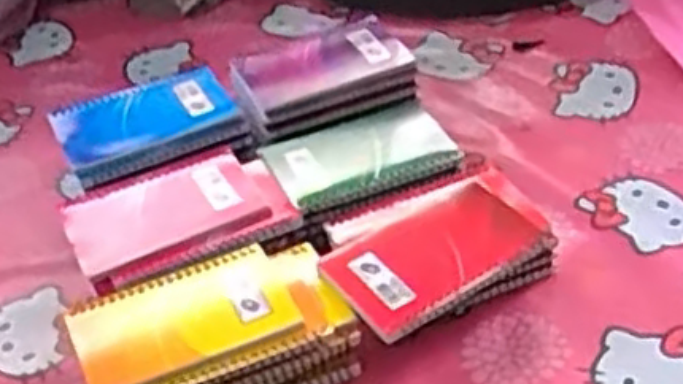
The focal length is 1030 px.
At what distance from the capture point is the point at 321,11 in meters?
0.987

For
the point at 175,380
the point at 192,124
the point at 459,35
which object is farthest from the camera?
the point at 459,35

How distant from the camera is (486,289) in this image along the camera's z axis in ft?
2.209

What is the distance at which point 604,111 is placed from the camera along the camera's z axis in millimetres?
838

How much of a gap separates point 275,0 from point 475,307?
0.448m

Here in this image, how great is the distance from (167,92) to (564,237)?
33.3 centimetres

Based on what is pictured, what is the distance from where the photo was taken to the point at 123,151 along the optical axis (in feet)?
2.562

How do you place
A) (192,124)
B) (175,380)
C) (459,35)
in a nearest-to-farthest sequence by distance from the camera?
1. (175,380)
2. (192,124)
3. (459,35)

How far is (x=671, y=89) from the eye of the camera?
0.848 m

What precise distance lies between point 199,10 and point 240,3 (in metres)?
0.041

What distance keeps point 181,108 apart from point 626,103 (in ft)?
1.188

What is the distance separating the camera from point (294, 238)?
2.300 ft

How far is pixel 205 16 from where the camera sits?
39.24 inches

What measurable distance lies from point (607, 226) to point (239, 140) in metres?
0.280

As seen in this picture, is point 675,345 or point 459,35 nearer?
point 675,345

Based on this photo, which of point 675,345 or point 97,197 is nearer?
point 675,345

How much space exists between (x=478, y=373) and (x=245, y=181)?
219mm

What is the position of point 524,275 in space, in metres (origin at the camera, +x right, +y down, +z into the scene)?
(0.121, 0.055, 0.677)

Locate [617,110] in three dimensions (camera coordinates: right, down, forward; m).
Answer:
(0.226, -0.067, 0.840)

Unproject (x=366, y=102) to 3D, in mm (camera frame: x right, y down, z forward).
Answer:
(20, -71, 818)

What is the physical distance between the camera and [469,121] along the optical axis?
83.3cm

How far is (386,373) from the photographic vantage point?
2.116 ft

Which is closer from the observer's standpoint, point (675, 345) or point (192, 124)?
point (675, 345)
